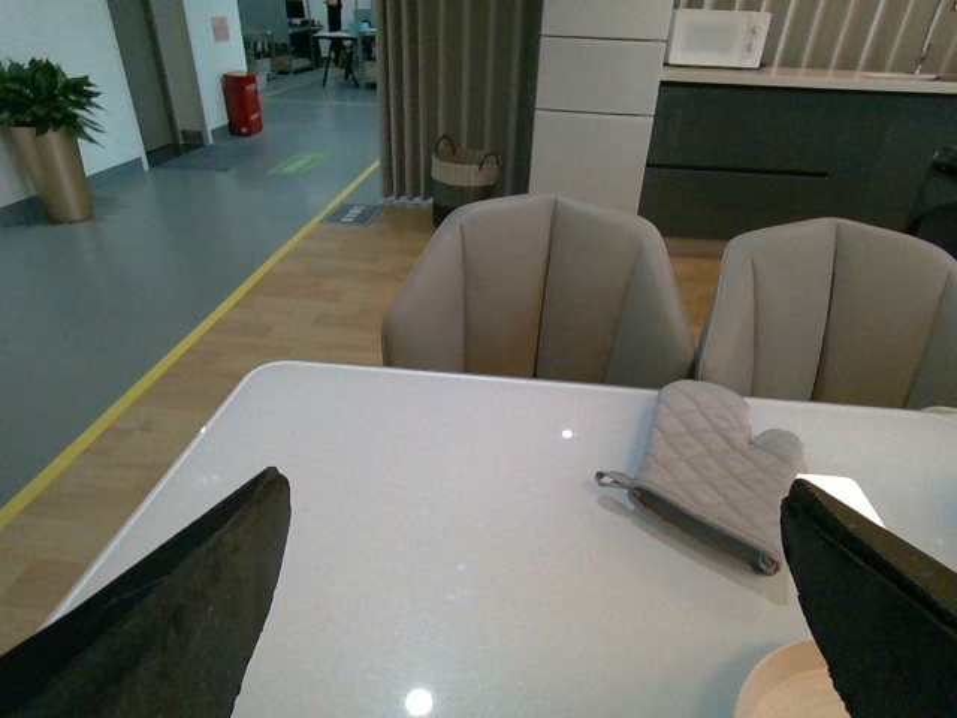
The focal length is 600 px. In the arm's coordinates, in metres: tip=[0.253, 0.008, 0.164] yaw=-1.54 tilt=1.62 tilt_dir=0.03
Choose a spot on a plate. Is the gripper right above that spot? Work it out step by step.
Plate: at (788, 687)
Spot straight below the gripper: below the image
Error right in the image ~ 0.223 m
Error up in the image ~ 0.187 m
Image right, in the arm's axes = (cos(yaw), sin(yaw)) = (cos(-1.54), sin(-1.54)) = (0.031, -1.000)
Image up, in the arm's axes = (-sin(yaw), cos(yaw)) = (1.000, 0.031)
Move = error right * image right + error up * image up = 0.223 * (0.031, -1.000) + 0.187 * (1.000, 0.031) = (0.194, -0.217) m
New position = tip + move = (0.253, 0.008) + (0.194, -0.217) = (0.447, -0.209) m
Distance to move = sqrt(0.194**2 + (-0.217)**2) = 0.291 m
Lined up (within 0.02 m)? 0.291 >= 0.02, so no
